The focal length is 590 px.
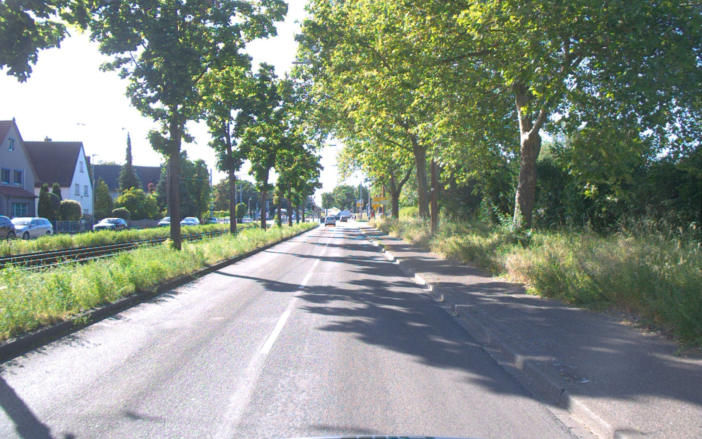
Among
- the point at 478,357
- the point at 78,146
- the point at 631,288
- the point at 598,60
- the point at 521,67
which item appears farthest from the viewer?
the point at 78,146

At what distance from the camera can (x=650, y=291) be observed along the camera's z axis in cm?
768

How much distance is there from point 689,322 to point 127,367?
5920 mm

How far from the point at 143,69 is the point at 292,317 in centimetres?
946

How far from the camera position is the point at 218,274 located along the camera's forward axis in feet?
50.7

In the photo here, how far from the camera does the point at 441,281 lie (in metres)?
13.0

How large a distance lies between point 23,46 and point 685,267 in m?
8.23

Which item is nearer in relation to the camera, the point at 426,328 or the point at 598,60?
the point at 426,328

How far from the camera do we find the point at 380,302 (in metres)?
10.5

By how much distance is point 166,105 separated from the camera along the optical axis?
1605 centimetres

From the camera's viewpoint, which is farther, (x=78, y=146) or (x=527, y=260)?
(x=78, y=146)

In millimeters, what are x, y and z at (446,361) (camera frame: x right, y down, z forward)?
(962, 1484, 6325)

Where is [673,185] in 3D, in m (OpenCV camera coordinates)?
(10.03, -0.92, 18.72)

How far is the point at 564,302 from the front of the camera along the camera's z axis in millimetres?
9406

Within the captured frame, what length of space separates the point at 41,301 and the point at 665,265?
8.18 meters

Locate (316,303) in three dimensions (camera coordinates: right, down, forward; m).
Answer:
(-0.70, 1.46, 10.30)

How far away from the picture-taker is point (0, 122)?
2123 inches

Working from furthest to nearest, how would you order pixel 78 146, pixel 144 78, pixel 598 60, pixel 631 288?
1. pixel 78 146
2. pixel 144 78
3. pixel 598 60
4. pixel 631 288

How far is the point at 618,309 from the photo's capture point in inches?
331

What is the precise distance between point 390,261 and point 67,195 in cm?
5582

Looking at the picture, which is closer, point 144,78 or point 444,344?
point 444,344

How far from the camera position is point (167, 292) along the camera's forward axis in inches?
464

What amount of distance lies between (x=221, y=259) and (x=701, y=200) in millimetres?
14476
